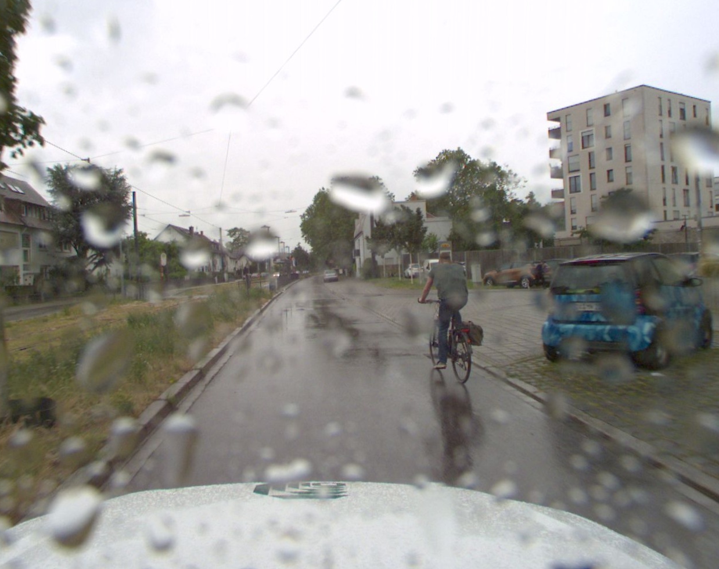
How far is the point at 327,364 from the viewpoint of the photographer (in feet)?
29.6

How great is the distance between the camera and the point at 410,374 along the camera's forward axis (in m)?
8.20

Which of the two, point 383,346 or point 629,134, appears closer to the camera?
point 383,346

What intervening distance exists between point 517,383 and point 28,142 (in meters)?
6.15

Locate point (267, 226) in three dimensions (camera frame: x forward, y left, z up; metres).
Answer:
(38.34, 6.63, 3.93)

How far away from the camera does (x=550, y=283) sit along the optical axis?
856 cm

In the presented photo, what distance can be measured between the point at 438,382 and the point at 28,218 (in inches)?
2015

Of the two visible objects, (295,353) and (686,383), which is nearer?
(686,383)

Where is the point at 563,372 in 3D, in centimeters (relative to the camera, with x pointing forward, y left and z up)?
(787, -260, -114)

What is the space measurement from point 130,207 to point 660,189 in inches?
2497

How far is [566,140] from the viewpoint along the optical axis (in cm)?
8190

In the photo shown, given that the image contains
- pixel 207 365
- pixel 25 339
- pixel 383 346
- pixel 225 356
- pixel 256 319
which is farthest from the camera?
pixel 256 319

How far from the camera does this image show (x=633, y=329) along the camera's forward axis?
790cm

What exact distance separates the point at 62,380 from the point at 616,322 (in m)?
7.43

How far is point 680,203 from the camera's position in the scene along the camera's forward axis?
3066 inches

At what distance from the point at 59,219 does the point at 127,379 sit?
4771 cm

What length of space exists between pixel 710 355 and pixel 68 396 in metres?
8.55

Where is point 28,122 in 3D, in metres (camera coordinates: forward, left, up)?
(4.95, 3.16, 1.52)

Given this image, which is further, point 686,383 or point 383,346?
point 383,346

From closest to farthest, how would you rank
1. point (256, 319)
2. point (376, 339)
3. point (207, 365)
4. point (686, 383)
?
point (686, 383) < point (207, 365) < point (376, 339) < point (256, 319)

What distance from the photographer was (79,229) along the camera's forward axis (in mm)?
47716

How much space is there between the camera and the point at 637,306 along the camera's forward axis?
25.8 feet

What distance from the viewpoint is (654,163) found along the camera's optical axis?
243 feet
